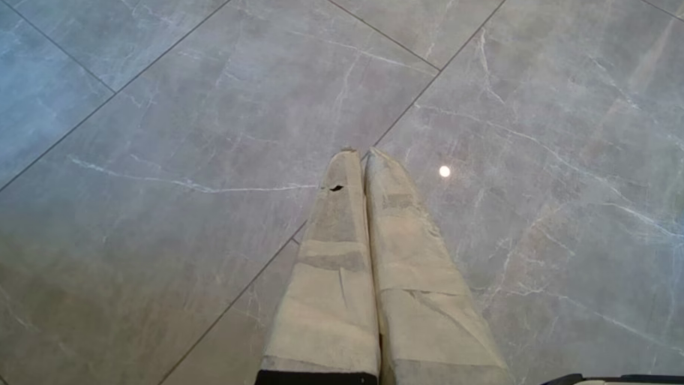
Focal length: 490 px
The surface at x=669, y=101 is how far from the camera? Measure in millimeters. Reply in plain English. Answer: The surface at x=669, y=101 sits 893 mm from the camera.
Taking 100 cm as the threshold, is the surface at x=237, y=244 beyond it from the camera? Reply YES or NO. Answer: NO
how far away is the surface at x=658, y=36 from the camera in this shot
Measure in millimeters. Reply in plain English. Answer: The z-distance from the camera to the surface at x=658, y=36 is 956 mm.
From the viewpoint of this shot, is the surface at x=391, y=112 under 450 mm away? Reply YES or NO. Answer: NO
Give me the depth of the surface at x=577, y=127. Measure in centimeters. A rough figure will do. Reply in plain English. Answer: The surface at x=577, y=127 has a depth from the camera of 86 cm.
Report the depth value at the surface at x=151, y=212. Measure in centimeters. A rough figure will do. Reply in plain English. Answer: The surface at x=151, y=212 appears at a camera distance of 75 cm.
